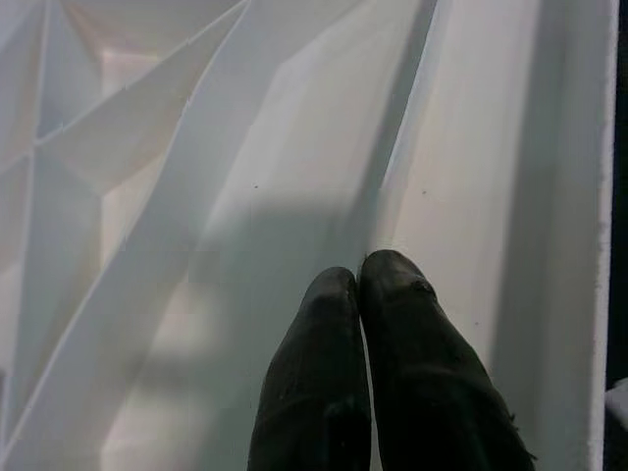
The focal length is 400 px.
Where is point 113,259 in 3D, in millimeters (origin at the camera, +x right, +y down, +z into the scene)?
(-67, 8, 130)

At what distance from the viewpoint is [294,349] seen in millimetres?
65

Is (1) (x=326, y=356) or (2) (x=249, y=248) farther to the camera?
(2) (x=249, y=248)

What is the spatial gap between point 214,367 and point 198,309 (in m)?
0.023

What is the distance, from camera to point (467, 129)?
141mm

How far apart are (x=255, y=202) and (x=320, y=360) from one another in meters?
0.106

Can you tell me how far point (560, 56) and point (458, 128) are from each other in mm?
47

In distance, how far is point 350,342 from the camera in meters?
0.066

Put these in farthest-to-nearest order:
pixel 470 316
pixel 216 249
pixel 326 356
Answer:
pixel 216 249
pixel 470 316
pixel 326 356

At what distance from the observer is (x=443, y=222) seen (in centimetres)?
12.6

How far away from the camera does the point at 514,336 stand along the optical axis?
106 millimetres

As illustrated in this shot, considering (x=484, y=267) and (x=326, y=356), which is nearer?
(x=326, y=356)

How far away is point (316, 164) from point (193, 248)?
5.9 centimetres

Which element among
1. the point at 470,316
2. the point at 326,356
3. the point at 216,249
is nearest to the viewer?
the point at 326,356

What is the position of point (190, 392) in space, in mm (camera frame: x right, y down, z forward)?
(-43, 53, 132)

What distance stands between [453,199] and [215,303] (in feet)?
0.297

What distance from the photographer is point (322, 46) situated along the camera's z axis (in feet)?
0.641

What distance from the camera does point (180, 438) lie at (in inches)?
4.98

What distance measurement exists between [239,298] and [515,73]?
0.133 m

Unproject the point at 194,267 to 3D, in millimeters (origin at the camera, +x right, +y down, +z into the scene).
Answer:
(-48, 13, 155)

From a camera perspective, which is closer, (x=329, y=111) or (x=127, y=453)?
(x=127, y=453)

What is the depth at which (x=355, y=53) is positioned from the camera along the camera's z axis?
0.568ft

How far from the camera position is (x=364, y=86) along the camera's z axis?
165 mm
